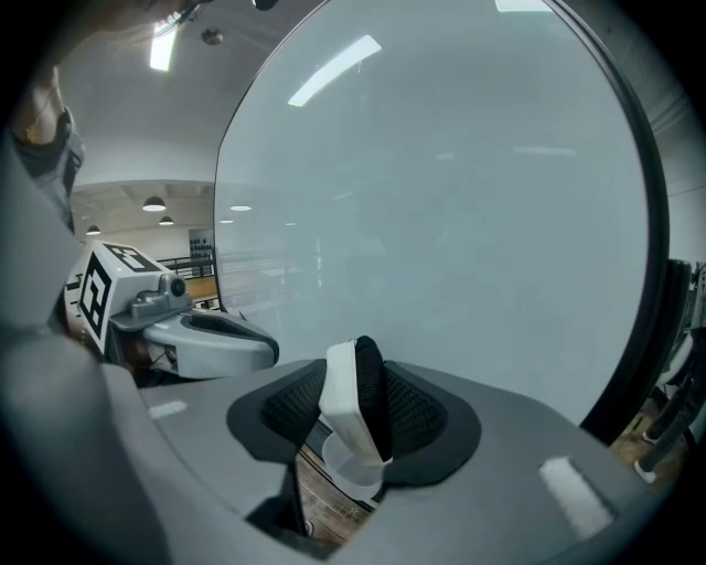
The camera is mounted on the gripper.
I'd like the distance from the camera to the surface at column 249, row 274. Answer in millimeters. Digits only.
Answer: 350
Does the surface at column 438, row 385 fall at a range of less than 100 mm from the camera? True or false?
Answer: True.
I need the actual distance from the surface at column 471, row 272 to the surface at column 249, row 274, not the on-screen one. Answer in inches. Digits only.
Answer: 16.1
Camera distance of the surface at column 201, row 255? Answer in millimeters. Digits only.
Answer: 4320
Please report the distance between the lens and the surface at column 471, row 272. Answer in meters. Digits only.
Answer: 0.091
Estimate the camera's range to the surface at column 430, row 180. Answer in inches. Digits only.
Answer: 3.8
